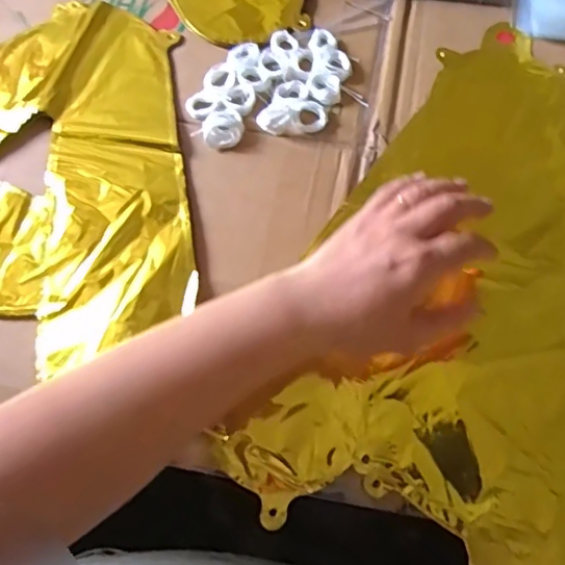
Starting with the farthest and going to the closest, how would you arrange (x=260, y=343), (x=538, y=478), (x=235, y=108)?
1. (x=235, y=108)
2. (x=538, y=478)
3. (x=260, y=343)

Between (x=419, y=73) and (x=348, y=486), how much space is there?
1.076 feet

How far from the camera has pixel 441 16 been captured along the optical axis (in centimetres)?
49.8

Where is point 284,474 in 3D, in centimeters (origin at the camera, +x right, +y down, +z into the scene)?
(0.4, 11.7, 39.3)

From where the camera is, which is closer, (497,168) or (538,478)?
(538,478)

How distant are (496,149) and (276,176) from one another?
0.178m

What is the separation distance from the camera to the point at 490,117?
45.0 cm

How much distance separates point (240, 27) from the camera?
51.2cm

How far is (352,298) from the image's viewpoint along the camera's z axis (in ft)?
1.105

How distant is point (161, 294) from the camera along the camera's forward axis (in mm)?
429

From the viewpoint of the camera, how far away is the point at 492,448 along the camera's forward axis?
0.375 meters

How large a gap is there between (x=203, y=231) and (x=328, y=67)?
180mm

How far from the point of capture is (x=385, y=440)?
0.388 metres

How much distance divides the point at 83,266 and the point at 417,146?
0.879ft

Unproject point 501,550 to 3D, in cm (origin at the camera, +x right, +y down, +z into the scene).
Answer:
(13.0, 15.5, 36.0)

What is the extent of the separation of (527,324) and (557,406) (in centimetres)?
5.5

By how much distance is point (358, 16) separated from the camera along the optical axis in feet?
1.679

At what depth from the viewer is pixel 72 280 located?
445 millimetres

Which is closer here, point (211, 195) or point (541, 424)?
point (541, 424)

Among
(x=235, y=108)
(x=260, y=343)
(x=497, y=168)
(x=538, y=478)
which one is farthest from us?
(x=235, y=108)

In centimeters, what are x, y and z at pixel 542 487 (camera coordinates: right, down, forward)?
(16.0, 12.2, 36.4)

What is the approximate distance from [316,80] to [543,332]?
26.8 cm

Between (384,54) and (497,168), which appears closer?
(497,168)
